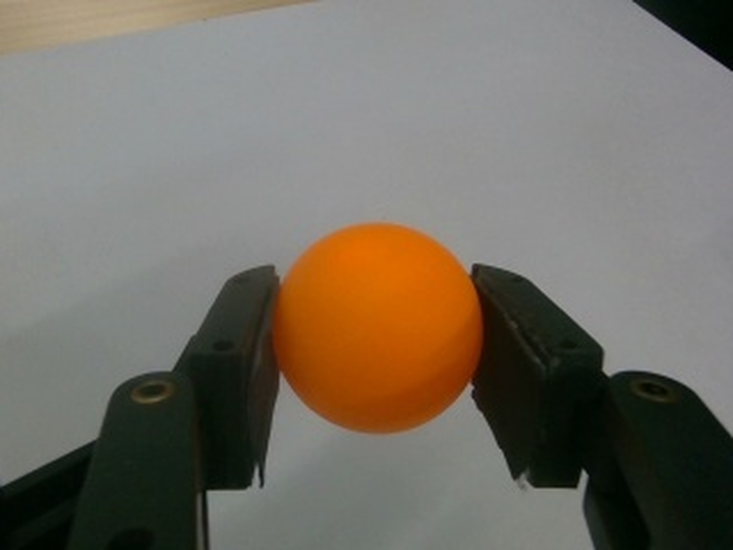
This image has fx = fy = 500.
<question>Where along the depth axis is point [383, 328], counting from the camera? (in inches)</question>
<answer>Depth: 2.7 inches.</answer>
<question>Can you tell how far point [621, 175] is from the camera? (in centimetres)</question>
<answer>Close to 32.9 centimetres.</answer>
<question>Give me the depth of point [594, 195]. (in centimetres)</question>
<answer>31.0 centimetres from the camera.</answer>
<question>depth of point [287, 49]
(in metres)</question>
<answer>The depth is 0.310 metres.</answer>
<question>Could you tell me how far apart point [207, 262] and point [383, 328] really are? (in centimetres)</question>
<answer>They're about 16.1 centimetres apart.</answer>
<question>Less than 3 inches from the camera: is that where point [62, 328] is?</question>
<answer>nope</answer>
